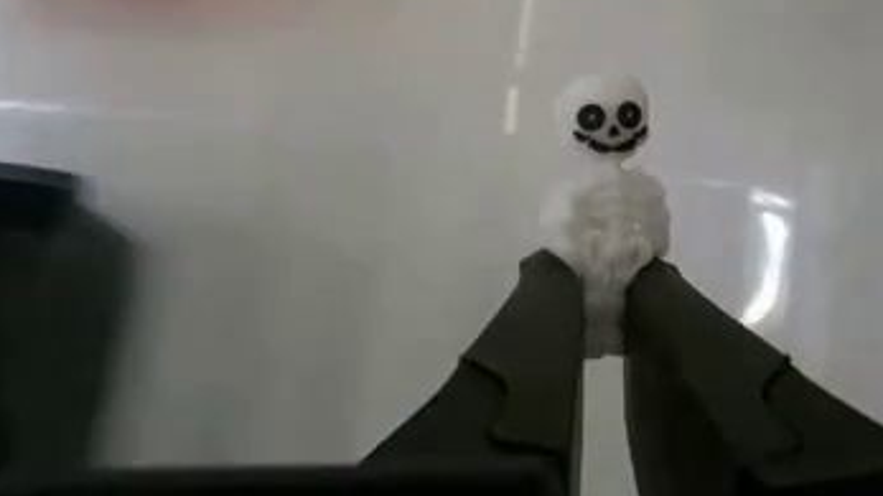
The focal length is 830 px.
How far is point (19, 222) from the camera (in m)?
0.272
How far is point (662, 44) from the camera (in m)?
0.272
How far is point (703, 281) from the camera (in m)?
0.256
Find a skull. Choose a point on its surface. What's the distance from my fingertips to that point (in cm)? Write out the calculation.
Where the fingertips would meet: pixel (602, 297), depth: about 11.0 cm
Skull: pixel (601, 108), depth: about 10.1 cm
Forward = object depth - fingertip depth = 10.1 - 11.0 = -0.9 cm
Right of the fingertips: about -0.1 cm
Down from the fingertips: about -2.5 cm
Total distance = sqrt(forward^2 + right^2 + down^2) = sqrt((-0.9)^2 + (-0.1)^2 + (-2.5)^2) = 2.7 cm
